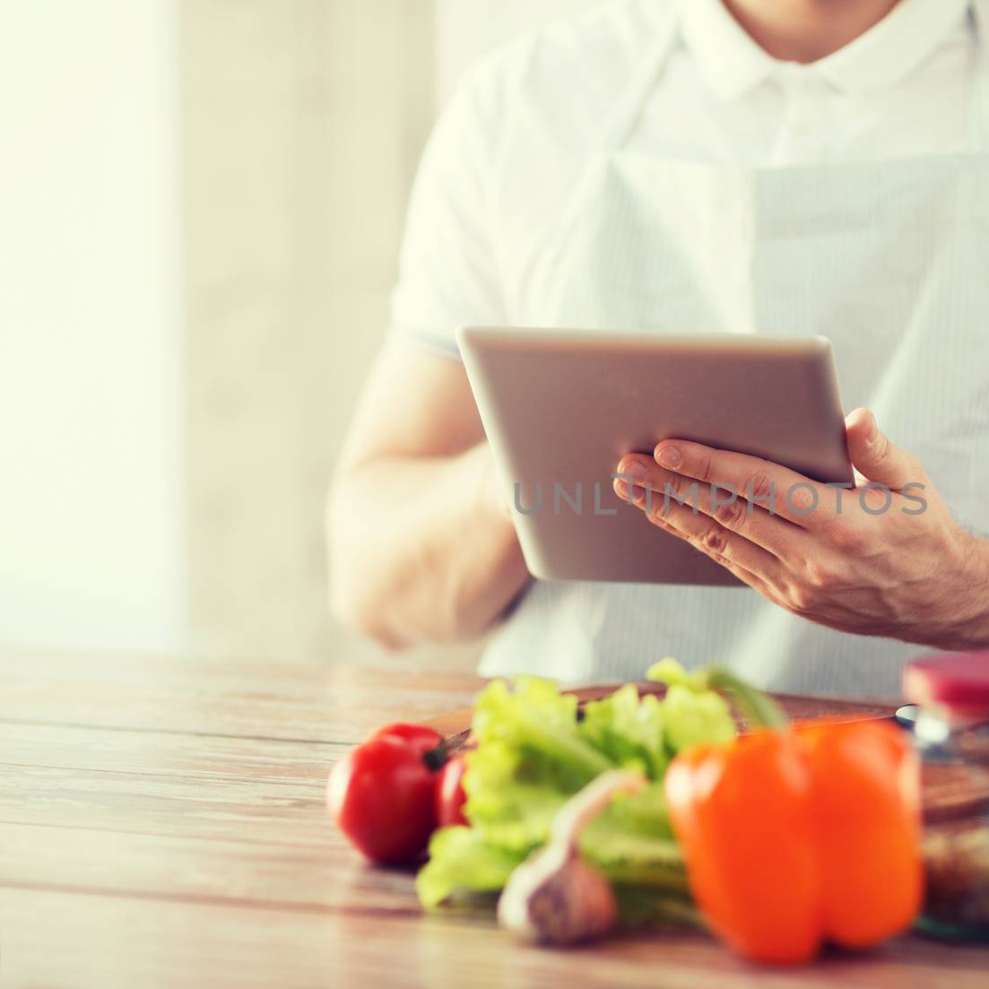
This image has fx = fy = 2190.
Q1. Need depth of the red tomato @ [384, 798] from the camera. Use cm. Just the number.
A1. 87.8

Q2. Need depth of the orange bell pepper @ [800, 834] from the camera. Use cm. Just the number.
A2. 74.1

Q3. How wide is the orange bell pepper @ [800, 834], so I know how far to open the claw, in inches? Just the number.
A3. 3.4

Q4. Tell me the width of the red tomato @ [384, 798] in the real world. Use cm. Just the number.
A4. 5.2

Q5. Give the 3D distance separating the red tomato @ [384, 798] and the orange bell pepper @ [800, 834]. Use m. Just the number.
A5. 0.212

